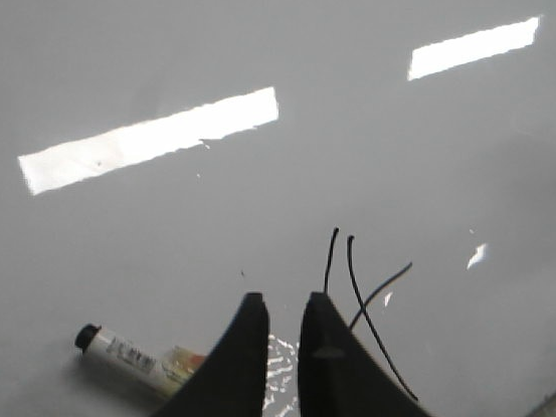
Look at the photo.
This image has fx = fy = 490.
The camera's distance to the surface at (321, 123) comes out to 35.7 cm.
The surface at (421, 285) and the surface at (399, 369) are 5.7 cm apart.
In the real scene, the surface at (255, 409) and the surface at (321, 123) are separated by 30.0 cm, point to point.
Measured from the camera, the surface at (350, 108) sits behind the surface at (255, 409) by 29.7 cm.
